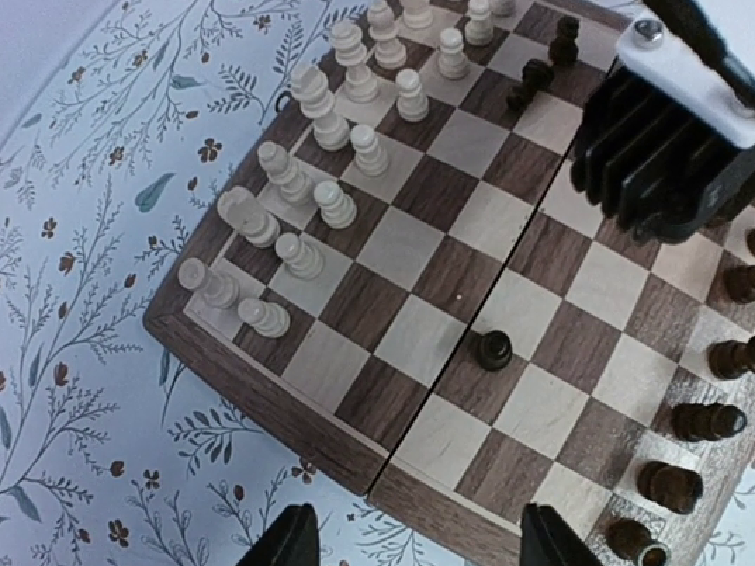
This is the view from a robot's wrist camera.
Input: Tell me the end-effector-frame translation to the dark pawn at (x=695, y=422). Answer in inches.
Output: right: 4.3in, down: 1.3in, forward: 2.4in
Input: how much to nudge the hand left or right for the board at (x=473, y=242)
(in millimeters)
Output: right: 23mm
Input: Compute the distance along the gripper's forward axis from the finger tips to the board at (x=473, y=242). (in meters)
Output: ~0.133m
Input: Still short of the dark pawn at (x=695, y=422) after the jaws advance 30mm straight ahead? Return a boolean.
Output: true
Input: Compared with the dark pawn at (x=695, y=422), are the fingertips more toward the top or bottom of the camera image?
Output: bottom
